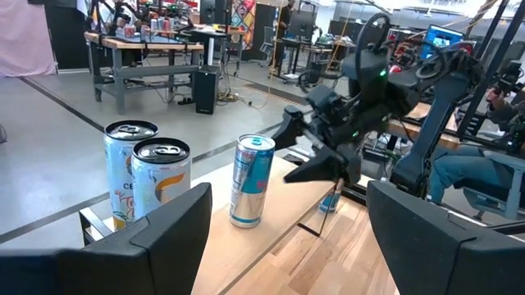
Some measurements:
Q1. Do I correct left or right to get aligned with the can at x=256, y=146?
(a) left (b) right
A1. (a)

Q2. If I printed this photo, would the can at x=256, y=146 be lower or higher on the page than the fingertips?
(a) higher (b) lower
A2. (a)

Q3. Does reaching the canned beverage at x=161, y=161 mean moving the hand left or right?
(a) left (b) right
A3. (a)

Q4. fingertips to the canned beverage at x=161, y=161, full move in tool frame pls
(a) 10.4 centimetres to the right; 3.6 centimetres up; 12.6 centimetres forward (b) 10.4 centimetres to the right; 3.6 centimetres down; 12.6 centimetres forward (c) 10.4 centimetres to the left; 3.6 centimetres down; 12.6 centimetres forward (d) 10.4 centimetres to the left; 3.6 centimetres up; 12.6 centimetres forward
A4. (c)

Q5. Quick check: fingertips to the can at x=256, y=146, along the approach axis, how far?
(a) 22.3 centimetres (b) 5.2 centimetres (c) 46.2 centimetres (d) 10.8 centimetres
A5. (a)

